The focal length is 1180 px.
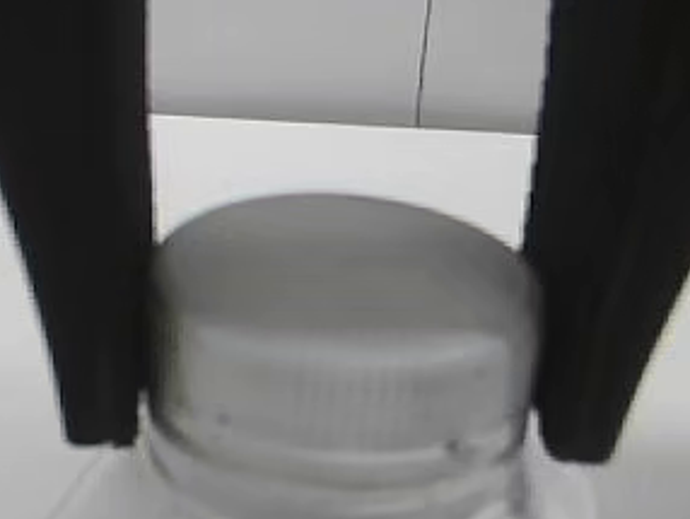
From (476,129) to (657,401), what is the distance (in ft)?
0.800

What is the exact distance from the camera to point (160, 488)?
0.327 ft

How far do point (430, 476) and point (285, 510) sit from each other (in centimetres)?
1.2

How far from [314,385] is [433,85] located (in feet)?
1.703

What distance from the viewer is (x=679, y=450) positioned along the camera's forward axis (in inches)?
14.42

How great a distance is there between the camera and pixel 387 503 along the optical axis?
92mm

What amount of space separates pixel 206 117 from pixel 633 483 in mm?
332

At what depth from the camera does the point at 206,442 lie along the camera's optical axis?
94 millimetres

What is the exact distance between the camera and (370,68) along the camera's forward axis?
0.592 m

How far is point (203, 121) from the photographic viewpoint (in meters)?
0.601

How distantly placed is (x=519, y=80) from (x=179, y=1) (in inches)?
6.70

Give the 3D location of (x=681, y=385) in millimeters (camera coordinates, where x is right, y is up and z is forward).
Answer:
(112, -42, 402)

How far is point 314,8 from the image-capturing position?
0.581 m

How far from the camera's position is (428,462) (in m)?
0.092

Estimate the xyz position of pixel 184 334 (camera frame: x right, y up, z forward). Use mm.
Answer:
(-13, -6, 92)

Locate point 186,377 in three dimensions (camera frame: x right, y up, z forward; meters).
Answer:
(-0.012, -0.009, 0.093)

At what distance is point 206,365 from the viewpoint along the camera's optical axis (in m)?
0.091
